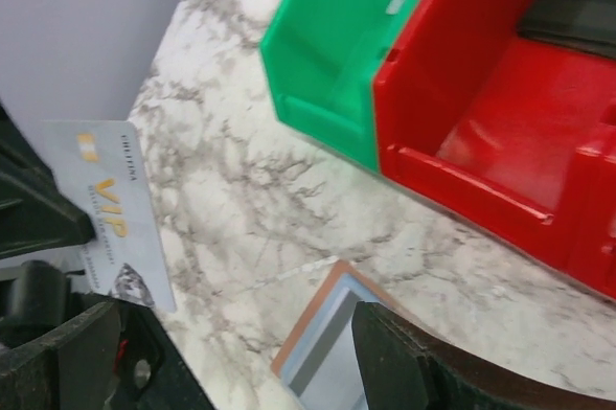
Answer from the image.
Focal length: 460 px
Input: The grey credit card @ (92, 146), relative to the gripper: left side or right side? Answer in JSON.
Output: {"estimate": "left"}
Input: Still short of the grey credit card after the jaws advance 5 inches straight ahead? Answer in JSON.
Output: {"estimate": false}
